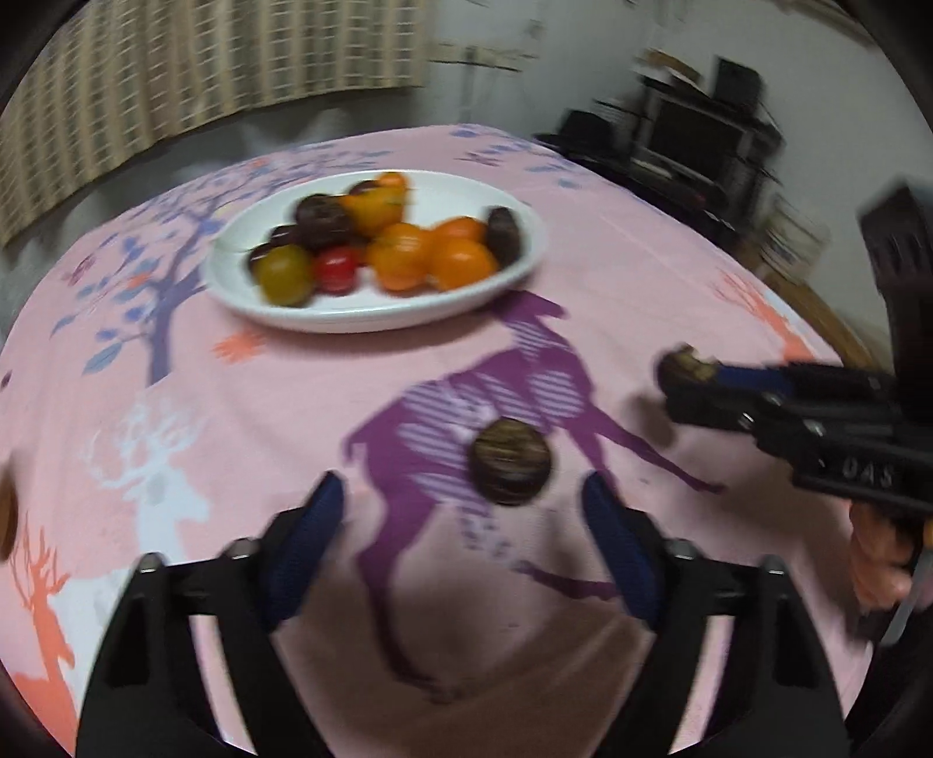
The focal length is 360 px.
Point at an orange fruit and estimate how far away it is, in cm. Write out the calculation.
Pixel: (461, 262)
Edge pixels: (430, 271), (490, 251)
Span in pixels = √((490 - 430)² + (271 - 251)²) = 63 px
Real span ≈ 3.6 cm
Distance from the camera = focal length × real span / span in pixels = 360 × 3.6 / 63 = 20.6 cm
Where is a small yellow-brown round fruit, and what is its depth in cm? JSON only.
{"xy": [286, 272], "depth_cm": 18.2}
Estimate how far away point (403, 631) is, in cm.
10.6
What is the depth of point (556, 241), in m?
0.293
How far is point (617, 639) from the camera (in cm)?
10.3
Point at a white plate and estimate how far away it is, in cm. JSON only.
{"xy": [438, 198], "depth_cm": 31.8}
